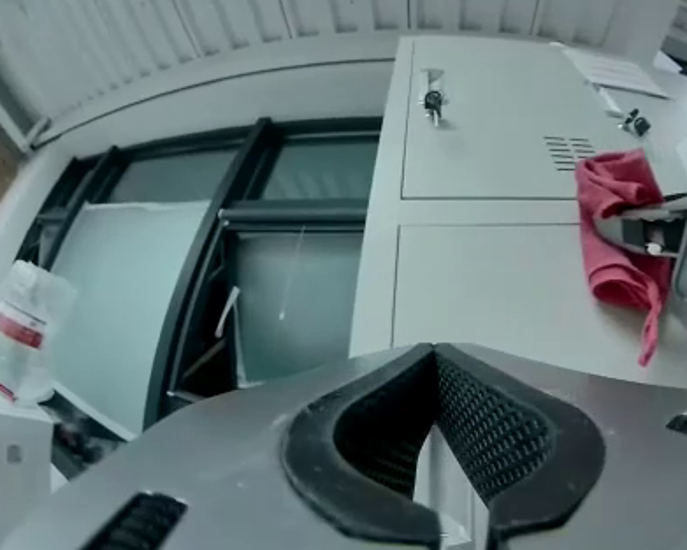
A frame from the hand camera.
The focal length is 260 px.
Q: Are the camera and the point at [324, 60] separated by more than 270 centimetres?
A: nope
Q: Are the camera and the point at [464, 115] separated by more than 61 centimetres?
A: nope
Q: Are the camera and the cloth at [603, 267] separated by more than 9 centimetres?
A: yep
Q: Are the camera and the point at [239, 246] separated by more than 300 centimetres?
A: nope
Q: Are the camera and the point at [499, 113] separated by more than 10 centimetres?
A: yep
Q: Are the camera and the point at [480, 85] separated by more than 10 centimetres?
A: yep
